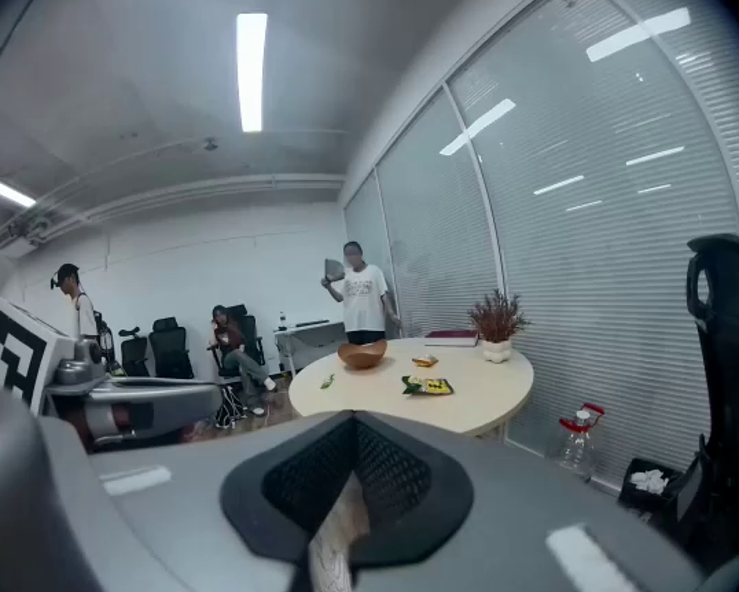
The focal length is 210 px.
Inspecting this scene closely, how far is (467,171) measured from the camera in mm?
1099

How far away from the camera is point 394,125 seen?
159.6 cm

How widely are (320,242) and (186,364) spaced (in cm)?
252.7

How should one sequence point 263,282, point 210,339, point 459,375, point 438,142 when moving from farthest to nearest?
point 263,282 → point 210,339 → point 438,142 → point 459,375

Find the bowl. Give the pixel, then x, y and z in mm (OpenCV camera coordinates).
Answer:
(363, 355), at (-24, 237, 813)

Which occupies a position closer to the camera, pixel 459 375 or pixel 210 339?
pixel 459 375

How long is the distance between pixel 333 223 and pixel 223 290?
191.2cm

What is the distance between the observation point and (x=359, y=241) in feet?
8.727

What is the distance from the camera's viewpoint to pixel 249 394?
1822 millimetres

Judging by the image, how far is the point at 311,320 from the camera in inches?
113.39

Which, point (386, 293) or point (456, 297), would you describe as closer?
point (456, 297)

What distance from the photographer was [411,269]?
5.791ft

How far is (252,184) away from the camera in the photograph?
7.629ft

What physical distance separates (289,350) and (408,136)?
2.636 meters

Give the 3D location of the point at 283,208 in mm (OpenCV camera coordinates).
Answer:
(-1293, -1365, 2928)

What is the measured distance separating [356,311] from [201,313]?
7.297 feet

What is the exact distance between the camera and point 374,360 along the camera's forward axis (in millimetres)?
845

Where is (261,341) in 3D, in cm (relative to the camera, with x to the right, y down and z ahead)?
(-138.6, 57.3, 243.0)
